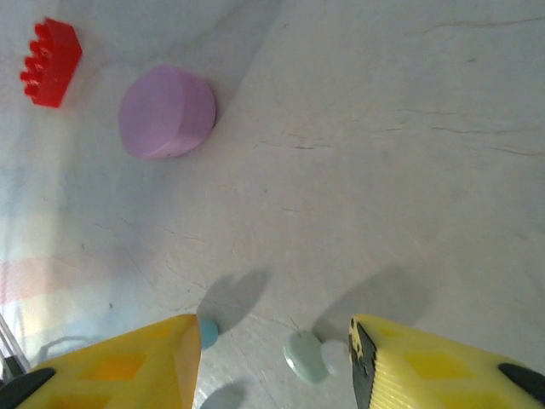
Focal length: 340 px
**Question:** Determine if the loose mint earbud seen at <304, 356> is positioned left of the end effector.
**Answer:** No.

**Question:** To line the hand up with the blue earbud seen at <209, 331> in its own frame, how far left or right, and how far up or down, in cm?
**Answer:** 3.3 centimeters to the left, 6.4 centimeters down.

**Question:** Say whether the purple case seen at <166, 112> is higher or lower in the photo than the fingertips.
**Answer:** Higher.

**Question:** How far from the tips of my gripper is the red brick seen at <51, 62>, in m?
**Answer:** About 0.273 meters.

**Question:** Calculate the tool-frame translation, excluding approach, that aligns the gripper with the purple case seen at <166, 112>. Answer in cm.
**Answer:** 5.0 centimeters to the left, 4.3 centimeters up.

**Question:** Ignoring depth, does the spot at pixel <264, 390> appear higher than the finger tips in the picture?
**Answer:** No.

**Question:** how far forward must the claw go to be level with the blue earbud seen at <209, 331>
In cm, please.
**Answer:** About 6.0 centimeters.

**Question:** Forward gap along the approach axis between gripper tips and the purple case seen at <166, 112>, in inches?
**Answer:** About 3.6 inches.

